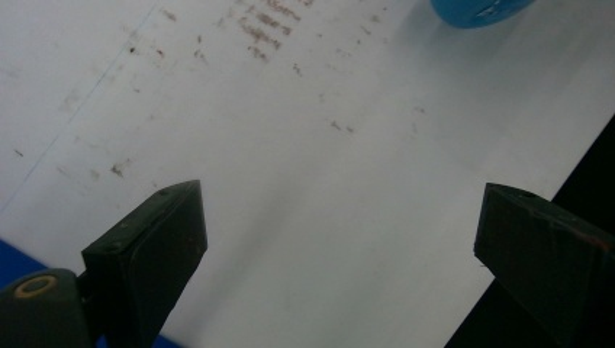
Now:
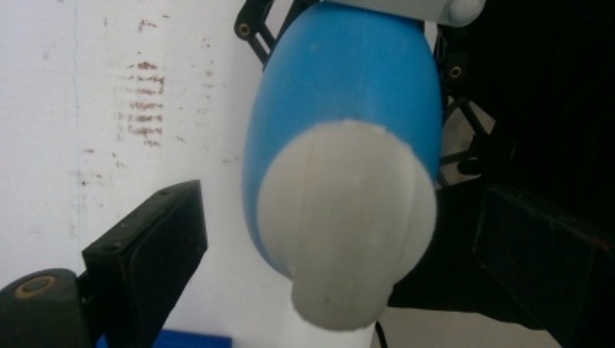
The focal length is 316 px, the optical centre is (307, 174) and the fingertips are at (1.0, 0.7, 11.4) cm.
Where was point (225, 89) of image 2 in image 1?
[383, 46]
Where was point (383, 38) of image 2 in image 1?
out of view
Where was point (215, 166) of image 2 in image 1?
[319, 125]
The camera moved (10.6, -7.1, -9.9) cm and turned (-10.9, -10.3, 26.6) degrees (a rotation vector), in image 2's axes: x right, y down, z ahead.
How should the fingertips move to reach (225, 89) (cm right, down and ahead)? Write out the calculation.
Same point in image 1: (383, 46)
Lens distortion: small
Without the rotation = (383, 46) rotated by (10.9, 10.3, -26.6) degrees = (364, -76)
Shift in y = -76 − 89 = -165 px
Pixels from centre = -76 − 174 = -250 px
Depth = (focal length × move down − pixels from centre × move ahead) / shift = (316 × (-7.1) − (-250) × (-9.9)) / (-165) = (-2243.6 − 2475) / (-165) = -4718.6 / (-165) = 28.6 cm
Right of the camera = (x − centre x) × depth / focal length = (225 − 307) × 28.6 / 316 = -7.4 cm
Down from the camera = (y − centre y) × depth / focal length = (89 − 174) × 28.6 / 316 = -7.7 cm
Offset = (right, down, depth) − fingertips = (-7.4, -7.7, 28.6) − (1.0, 0.7, 11.4) = (-8.4, -8.4, 17.2) cm
Between the fingers? no
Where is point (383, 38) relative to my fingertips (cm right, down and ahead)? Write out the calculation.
Same point in image 1: out of view, so can't triangulate
Estimated depth ≈ 10.1 cm
Right of the camera = (x − centre x) × depth / focal length = (383 − 307) × 10.1 / 316 = 2.4 cm
Down from the camera = (y − centre y) × depth / focal length = (38 − 174) × 10.1 / 316 = -4.3 cm
Offset = (right, down, depth) − fingertips = (2.4, -4.3, 10.1) − (1.0, 0.7, 11.4) = (1.4, -5.0, -1.3) cm
Between the fingers? no
